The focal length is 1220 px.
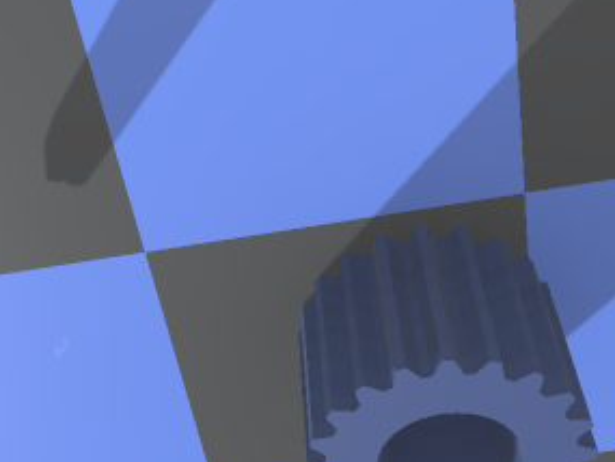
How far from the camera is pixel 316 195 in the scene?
13.8cm

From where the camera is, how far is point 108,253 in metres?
0.141

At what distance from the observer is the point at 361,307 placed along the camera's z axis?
135 mm

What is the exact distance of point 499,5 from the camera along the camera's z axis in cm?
12.5

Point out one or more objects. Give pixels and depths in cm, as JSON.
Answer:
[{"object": "gear", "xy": [430, 359], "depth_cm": 12.6}]

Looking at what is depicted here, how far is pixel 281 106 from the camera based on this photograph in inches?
5.14

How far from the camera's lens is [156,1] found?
12.3cm

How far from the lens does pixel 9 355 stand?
0.491 feet
